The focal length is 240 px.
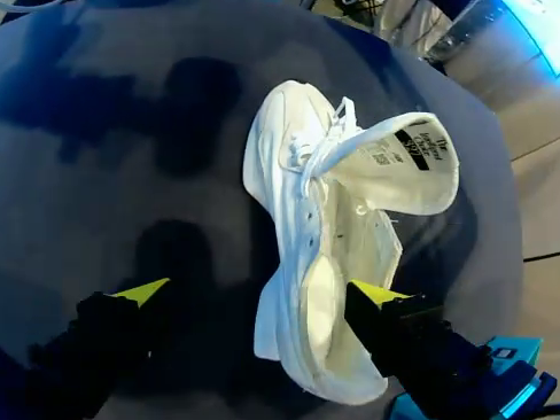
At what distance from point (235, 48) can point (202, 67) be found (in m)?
0.059

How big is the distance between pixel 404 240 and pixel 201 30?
1.316 ft

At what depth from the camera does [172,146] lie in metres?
0.224

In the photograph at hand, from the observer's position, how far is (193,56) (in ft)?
0.821

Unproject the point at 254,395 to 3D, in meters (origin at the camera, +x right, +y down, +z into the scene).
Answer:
(-0.022, 0.196, 0.200)

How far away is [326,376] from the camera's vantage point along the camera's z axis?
130mm

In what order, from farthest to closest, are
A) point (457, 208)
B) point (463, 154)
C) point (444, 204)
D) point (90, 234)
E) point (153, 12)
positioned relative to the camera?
point (463, 154) > point (457, 208) > point (153, 12) > point (90, 234) > point (444, 204)

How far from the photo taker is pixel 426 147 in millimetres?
105

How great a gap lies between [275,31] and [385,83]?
0.652 ft

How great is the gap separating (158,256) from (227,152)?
12.5cm

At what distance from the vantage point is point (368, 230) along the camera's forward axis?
16.1 centimetres

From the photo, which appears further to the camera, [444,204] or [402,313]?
[444,204]

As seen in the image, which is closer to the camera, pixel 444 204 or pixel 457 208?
pixel 444 204

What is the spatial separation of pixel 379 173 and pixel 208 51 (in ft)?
0.874

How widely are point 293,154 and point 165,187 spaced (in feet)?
0.422

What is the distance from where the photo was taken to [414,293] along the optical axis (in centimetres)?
27.8

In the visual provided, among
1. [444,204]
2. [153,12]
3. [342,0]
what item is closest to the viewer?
[444,204]

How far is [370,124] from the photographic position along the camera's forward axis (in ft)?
1.008

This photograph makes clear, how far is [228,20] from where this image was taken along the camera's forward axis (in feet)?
0.917

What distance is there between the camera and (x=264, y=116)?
209mm

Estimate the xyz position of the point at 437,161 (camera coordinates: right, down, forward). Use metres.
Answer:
(0.084, -0.024, 0.107)

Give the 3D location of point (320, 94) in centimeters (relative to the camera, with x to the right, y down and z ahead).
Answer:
(4.2, -11.4, 22.1)

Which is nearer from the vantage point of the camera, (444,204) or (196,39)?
(444,204)
